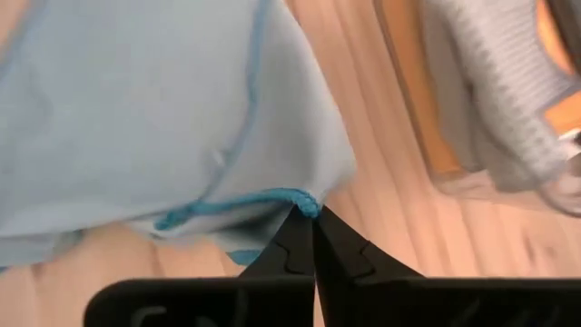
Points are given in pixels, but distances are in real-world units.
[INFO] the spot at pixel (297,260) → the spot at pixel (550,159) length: 16.5 cm.
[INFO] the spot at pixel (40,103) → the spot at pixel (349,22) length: 26.4 cm.
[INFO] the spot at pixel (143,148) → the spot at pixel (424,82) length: 22.9 cm.
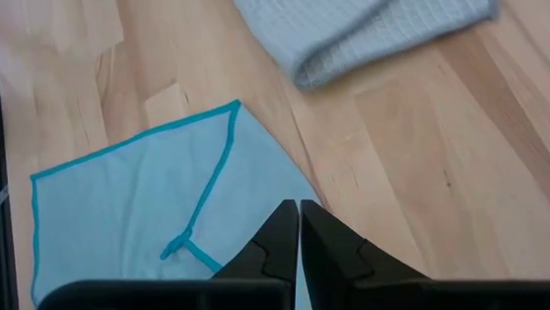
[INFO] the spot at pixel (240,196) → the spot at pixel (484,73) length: 19.3 cm.
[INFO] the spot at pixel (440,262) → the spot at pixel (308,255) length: 15.4 cm.
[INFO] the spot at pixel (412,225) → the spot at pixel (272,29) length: 19.0 cm.
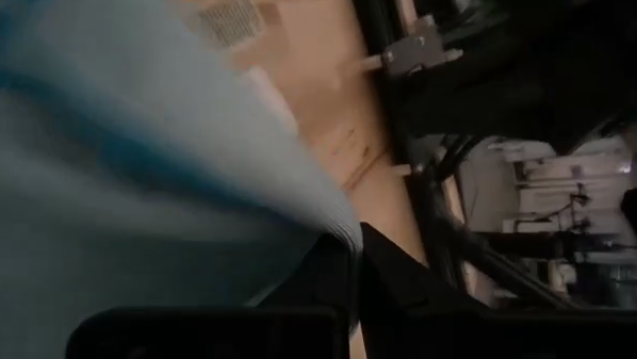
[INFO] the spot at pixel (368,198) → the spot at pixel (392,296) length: 24.0 cm.
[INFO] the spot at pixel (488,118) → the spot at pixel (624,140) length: 5.4 cm.
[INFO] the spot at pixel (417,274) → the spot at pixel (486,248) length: 35.0 cm.
